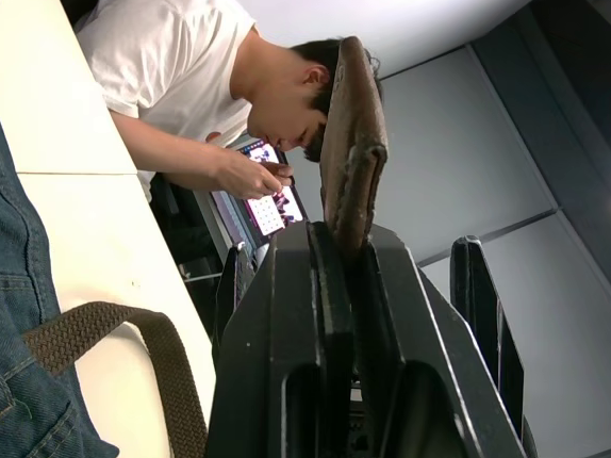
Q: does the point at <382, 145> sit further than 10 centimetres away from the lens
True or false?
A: false
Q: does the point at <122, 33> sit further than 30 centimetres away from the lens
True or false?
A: true
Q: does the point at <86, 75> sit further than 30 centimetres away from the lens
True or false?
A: true
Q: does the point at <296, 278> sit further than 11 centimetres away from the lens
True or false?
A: false
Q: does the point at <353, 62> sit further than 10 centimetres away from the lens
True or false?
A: false
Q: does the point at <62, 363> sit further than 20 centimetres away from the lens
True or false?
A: true
